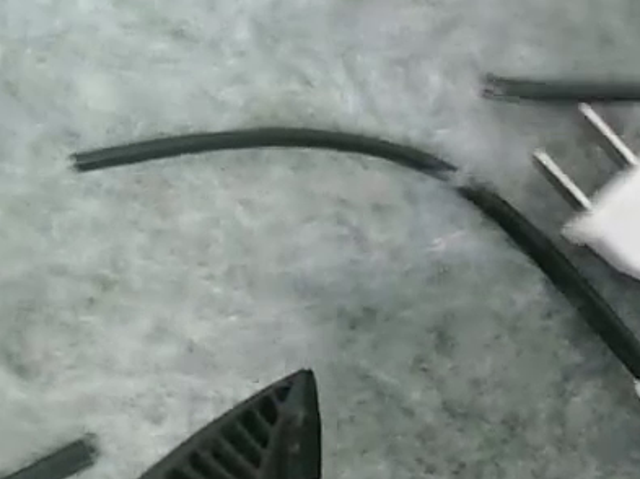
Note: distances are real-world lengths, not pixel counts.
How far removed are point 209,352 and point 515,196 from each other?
0.227 feet

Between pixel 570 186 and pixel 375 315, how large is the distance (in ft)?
0.15

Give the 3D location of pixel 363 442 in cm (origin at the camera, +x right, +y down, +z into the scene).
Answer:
(0.9, 4.0, 14.3)

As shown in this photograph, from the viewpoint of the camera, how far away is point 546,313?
146 mm

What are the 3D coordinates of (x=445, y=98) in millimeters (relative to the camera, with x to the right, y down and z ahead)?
(26, -29, 151)

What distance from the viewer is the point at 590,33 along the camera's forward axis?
0.15 m

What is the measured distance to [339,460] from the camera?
0.14 m

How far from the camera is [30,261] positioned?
0.14m

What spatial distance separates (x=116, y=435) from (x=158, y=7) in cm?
8.4

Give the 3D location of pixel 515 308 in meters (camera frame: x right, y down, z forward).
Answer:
(0.040, 0.014, 0.146)

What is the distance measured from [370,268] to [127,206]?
4.9cm

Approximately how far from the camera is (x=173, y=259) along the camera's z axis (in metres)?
0.15

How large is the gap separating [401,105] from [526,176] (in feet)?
0.10

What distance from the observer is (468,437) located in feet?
0.47

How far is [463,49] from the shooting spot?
0.15m

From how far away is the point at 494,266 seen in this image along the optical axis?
147 millimetres

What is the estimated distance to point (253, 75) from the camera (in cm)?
15.0

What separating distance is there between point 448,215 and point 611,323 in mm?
39
